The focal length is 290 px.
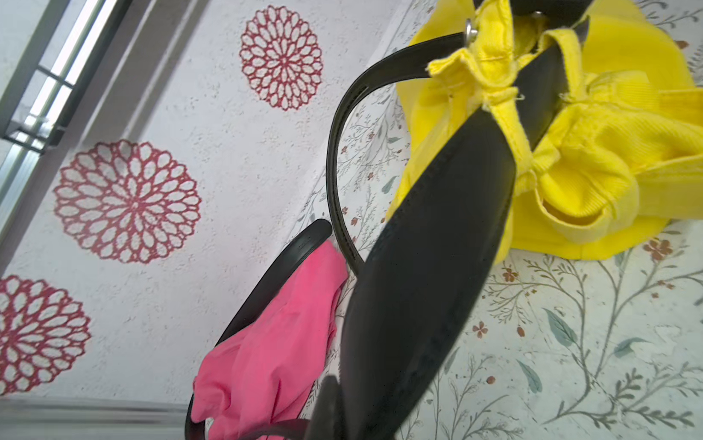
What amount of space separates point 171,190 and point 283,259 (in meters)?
0.26

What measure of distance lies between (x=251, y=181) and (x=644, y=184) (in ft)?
1.88

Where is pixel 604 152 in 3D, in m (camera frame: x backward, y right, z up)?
(-0.158, 0.139, 0.034)

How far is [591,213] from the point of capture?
164 millimetres

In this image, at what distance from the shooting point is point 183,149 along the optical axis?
521 mm

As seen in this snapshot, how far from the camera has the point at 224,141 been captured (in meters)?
0.55

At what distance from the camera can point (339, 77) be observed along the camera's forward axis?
0.63 m

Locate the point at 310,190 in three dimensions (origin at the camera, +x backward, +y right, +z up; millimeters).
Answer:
(-655, -96, 61)

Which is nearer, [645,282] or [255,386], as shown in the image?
[645,282]

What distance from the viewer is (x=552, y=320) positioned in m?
0.24

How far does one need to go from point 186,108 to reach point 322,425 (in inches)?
22.42

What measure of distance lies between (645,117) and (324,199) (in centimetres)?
48.0

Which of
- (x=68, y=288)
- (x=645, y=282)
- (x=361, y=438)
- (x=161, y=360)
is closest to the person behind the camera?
(x=361, y=438)

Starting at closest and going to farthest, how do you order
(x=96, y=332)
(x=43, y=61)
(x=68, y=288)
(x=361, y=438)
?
(x=361, y=438), (x=43, y=61), (x=68, y=288), (x=96, y=332)

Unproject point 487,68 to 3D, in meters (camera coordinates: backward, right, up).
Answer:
(-0.127, 0.060, 0.062)

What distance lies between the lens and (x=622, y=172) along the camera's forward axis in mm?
155

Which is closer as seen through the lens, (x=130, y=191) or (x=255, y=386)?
(x=255, y=386)

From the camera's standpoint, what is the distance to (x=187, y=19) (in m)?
0.48

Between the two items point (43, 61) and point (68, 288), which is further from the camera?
point (68, 288)

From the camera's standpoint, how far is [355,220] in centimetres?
48.7

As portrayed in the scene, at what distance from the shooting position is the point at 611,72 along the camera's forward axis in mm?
182

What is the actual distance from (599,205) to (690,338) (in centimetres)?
12.2

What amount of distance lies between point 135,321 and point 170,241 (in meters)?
0.16
